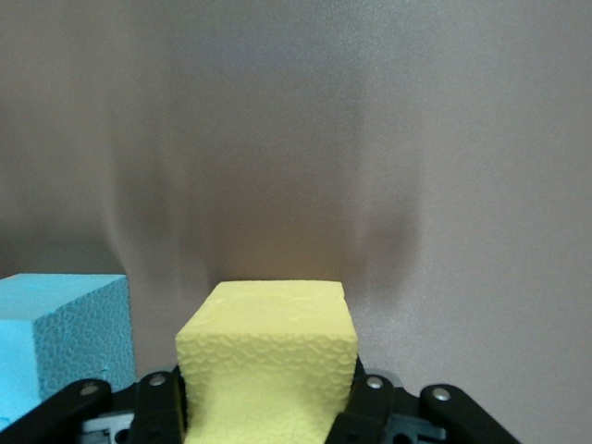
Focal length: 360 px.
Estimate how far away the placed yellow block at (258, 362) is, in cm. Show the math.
Actual size ≈ 5.7 cm
Endpoints: (178, 362), (354, 362)
Size in the image = 354 - 178 = 176 px
Distance from the camera = focal length · actual size / size in the image = 360 · 5.7 / 176 = 11.7 cm
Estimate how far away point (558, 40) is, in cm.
14.7
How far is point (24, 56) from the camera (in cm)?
17.0
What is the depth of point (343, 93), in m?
0.16
